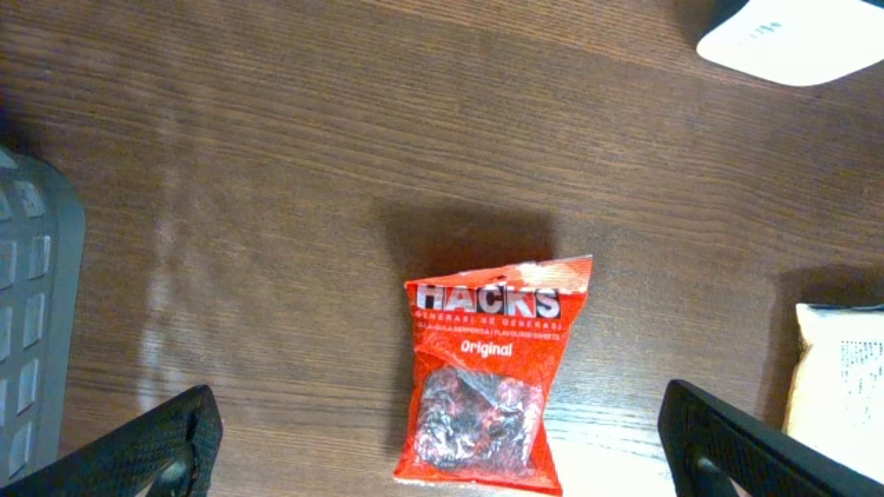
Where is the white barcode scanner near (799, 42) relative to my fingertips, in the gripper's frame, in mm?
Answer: right 198, up 67 and forward 203
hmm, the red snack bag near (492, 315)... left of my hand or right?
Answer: right
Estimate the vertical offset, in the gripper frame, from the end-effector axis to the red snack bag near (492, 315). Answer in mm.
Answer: down 83
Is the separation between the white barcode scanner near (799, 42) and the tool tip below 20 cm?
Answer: No
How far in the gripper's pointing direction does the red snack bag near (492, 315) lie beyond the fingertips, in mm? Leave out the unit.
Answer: 156
